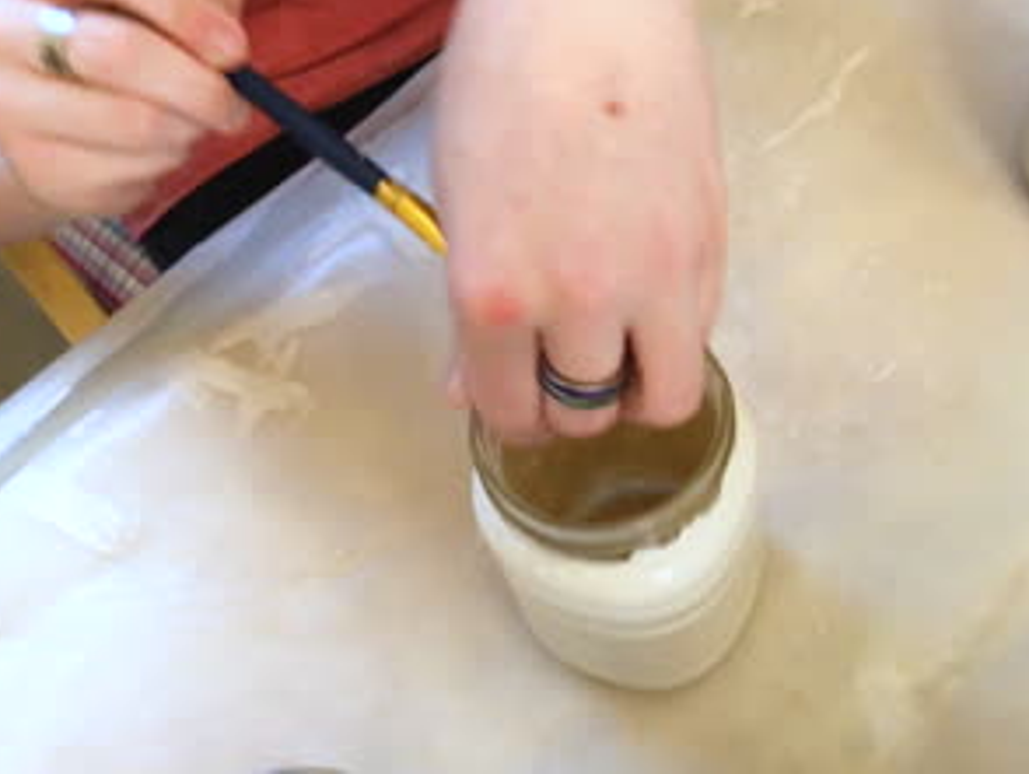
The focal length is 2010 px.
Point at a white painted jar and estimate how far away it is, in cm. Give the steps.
Position in the image: (631, 544)
Opposite edges: (498, 562), (757, 530)
Apparent span = √((757 - 498)² + (562 - 530)²) = 261 px
Real span ≈ 7.7 cm
Depth = focal length · real span / apparent span = 2010 · 7.7 / 261 = 59.3 cm
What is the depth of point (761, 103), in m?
0.74
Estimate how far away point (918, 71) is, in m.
0.75
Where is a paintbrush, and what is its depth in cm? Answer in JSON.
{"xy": [316, 134], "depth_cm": 60.5}
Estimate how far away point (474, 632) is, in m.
0.65
